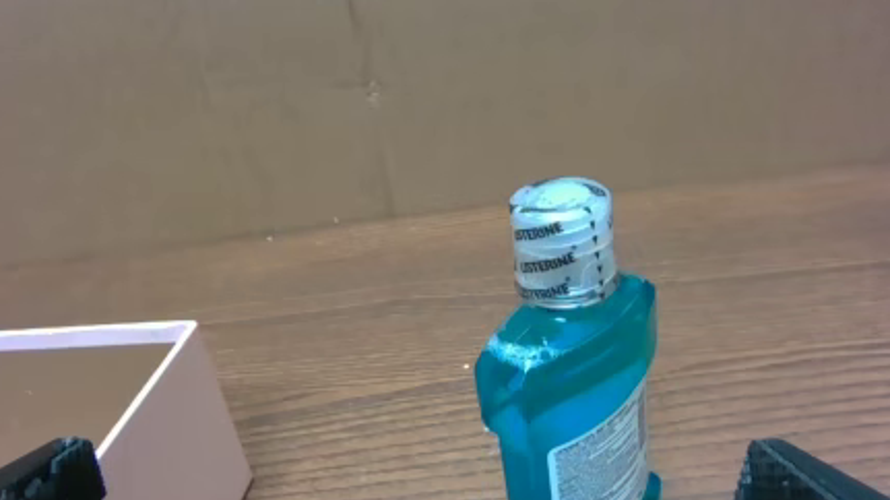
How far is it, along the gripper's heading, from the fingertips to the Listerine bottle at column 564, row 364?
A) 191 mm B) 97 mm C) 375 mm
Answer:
B)
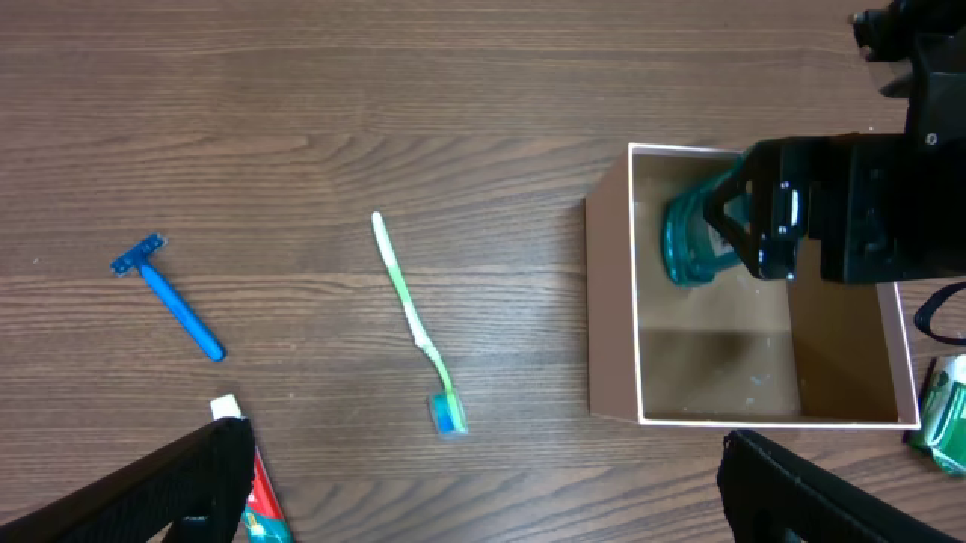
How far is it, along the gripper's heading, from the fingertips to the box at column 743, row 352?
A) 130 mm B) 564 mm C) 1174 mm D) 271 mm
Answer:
D)
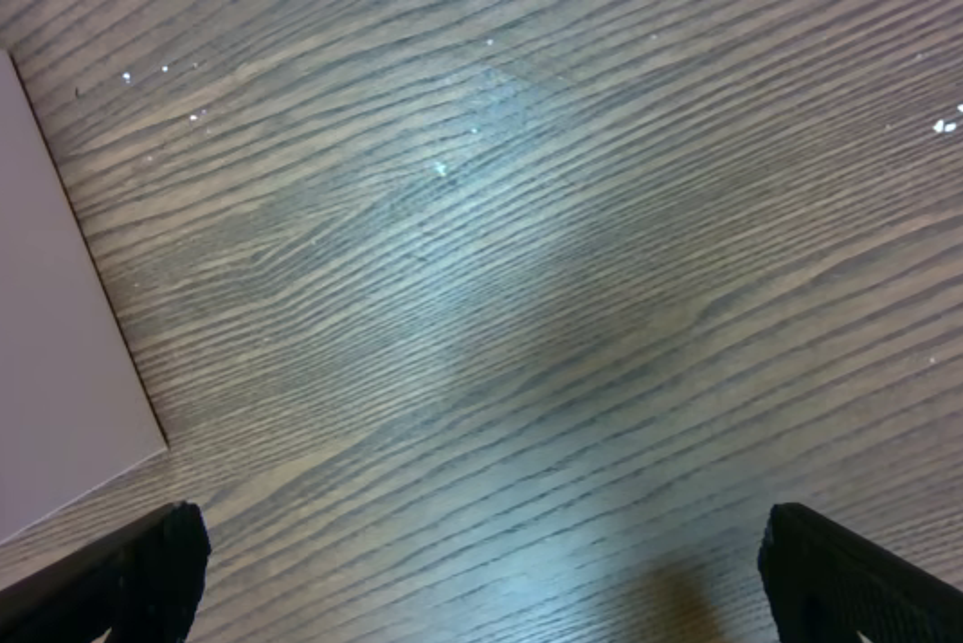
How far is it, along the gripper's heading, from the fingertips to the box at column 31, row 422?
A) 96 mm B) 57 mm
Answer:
A)
